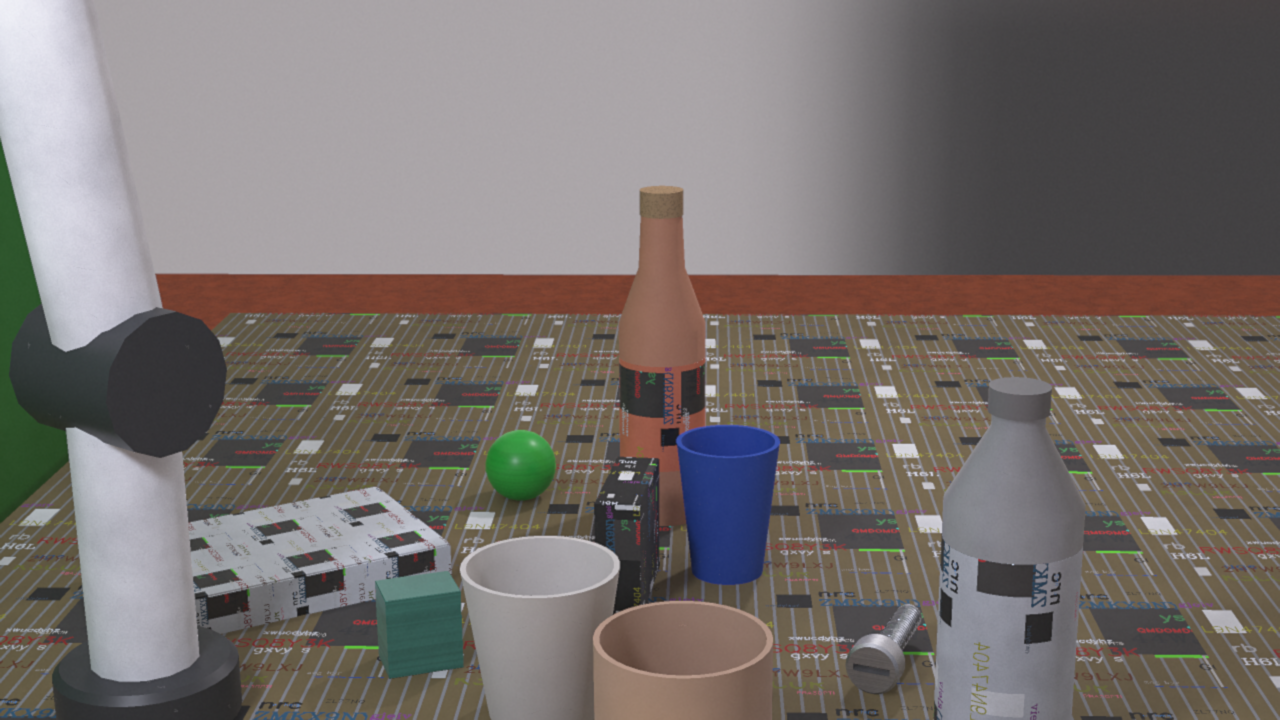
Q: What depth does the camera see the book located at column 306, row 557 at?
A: 1072 mm
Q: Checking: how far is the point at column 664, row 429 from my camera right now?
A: 1170 mm
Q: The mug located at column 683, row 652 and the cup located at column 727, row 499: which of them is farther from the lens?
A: the cup
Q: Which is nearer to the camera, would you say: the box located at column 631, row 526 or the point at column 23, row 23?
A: the point at column 23, row 23
